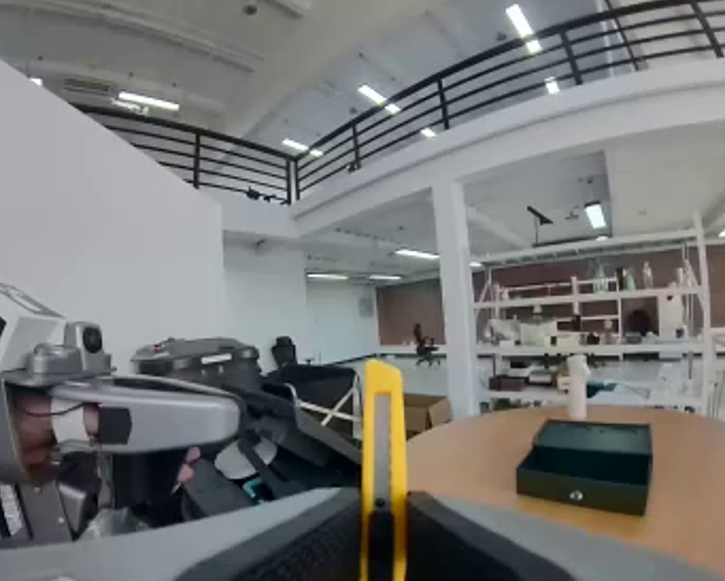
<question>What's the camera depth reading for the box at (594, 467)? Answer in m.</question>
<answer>0.48 meters</answer>
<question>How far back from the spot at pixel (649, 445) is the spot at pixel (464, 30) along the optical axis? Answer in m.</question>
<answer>4.02 meters</answer>
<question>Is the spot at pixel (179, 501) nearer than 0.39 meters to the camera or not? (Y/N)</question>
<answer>N</answer>
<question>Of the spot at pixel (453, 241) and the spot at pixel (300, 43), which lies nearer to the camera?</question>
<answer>the spot at pixel (453, 241)</answer>
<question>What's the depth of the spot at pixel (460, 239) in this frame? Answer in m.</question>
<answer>2.86 meters</answer>
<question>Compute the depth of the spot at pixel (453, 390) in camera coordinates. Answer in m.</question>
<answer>2.86 meters</answer>
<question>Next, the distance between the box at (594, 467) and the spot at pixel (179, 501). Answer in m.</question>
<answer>1.09 meters</answer>
